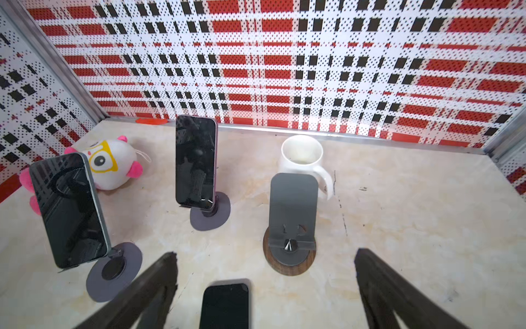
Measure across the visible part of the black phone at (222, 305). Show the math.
Real span: about 7.2 cm
Edges: (202, 305), (249, 305)
Span in the image = 249 - 202 = 47 px
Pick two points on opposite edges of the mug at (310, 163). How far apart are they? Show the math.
Real span: about 11.1 cm
Edges: (281, 145), (331, 177)
Span in the image = sqrt((331 - 281)^2 + (177 - 145)^2) = 59 px
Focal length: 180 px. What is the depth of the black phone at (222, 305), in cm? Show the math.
Distance from the camera = focal length * real span / span in the image = 180 * 7.2 / 47 = 27.6 cm
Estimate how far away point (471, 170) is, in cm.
41.2
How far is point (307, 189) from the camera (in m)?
0.26
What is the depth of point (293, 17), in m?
0.38
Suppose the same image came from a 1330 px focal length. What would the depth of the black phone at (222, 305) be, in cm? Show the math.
Distance from the camera = focal length * real span / span in the image = 1330 * 7.2 / 47 = 203.7 cm
